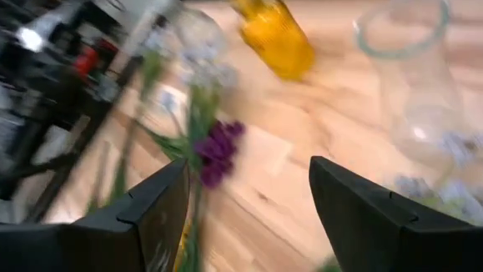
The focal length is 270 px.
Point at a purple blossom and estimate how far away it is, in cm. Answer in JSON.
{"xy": [218, 150], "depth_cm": 36.8}
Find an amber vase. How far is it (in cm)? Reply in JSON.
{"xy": [276, 30], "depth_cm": 31.2}
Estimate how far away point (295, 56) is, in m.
0.332
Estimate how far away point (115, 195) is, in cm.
49.2
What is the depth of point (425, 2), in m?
0.289
